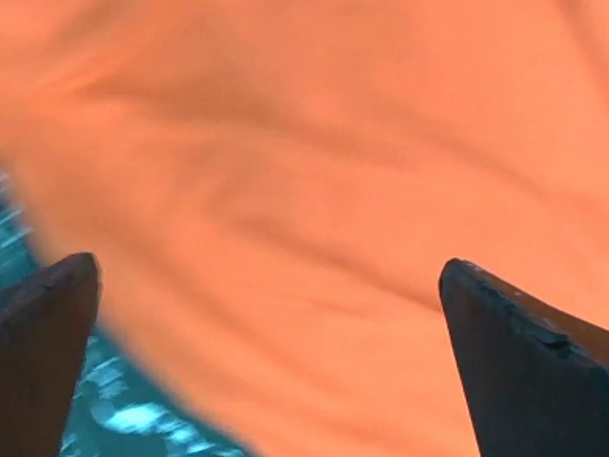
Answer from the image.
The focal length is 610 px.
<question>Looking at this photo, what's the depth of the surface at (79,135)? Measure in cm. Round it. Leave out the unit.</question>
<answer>30</answer>
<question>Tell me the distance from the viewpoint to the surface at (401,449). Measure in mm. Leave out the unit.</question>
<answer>329</answer>
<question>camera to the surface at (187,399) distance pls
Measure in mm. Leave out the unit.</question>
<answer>332</answer>
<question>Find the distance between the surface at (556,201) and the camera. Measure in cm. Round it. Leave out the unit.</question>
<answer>30</answer>
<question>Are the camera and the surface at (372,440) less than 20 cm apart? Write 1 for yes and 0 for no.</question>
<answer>0</answer>
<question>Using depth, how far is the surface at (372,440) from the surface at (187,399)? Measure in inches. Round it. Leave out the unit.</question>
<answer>4</answer>
